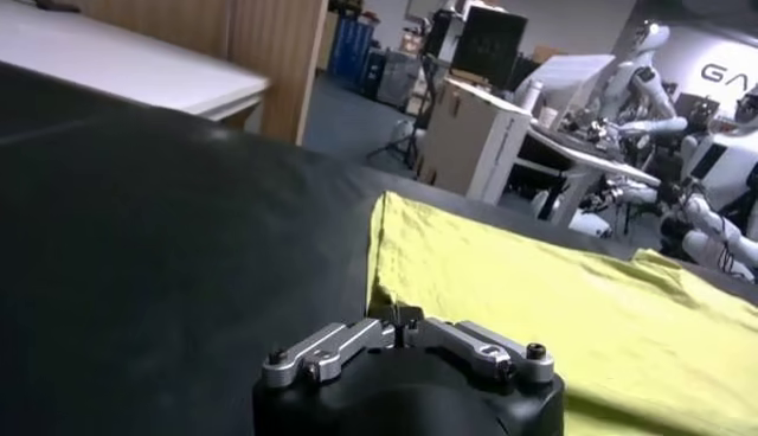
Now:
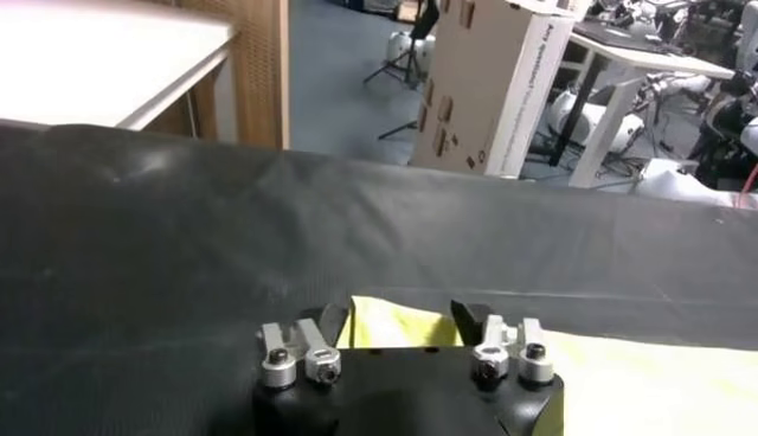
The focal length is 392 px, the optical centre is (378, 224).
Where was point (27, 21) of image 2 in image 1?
[129, 52]
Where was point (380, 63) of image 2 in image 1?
[384, 143]
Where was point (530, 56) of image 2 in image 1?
[496, 140]
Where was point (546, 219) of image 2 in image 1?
[465, 212]
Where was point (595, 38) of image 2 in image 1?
[555, 139]
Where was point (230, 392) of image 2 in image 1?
[258, 224]
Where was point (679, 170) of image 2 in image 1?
hidden
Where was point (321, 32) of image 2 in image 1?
[336, 111]
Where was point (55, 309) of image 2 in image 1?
[167, 177]
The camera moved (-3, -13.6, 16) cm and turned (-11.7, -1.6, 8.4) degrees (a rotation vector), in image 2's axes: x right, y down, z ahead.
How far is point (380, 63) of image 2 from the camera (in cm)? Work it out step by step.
In image 1: (384, 143)
Lens distortion: small
Corrected for the turn = (384, 143) rotated by (11.7, 1.6, -8.4) degrees = (377, 54)
Parallax in y = 54 - 63 = -9 px, too small to triangulate
Depth: about 349.7 cm
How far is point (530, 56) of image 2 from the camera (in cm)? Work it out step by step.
In image 1: (496, 140)
Lens distortion: small
Corrected for the turn = (496, 140) rotated by (11.7, 1.6, -8.4) degrees = (496, 31)
Parallax in x = 496 - 530 = -34 px
Pixels from centre = 496 - 378 = 118 px
Depth = (focal length * move right - pixels from centre * move ahead) / parallax = (392 * (-3) - 118 * 16) / (-34) = (-1176 - 1888) / (-34) = -3064 / (-34) = 90.1 cm
